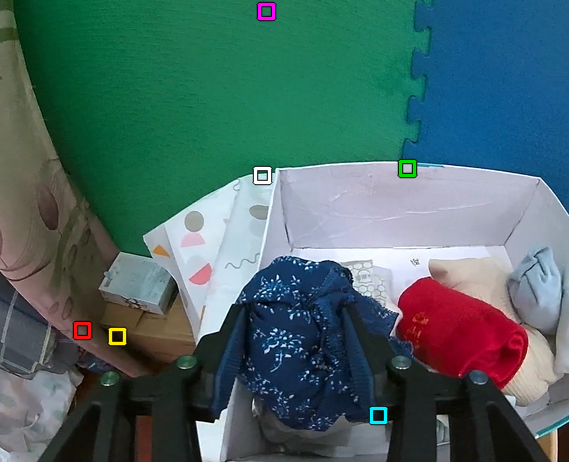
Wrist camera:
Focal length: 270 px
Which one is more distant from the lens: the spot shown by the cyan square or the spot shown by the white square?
The spot shown by the white square.
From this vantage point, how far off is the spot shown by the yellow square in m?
0.513 metres.
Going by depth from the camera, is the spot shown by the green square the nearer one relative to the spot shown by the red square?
Yes.
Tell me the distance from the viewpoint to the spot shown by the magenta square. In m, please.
0.260 metres.
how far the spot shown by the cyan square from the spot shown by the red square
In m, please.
0.493 metres.
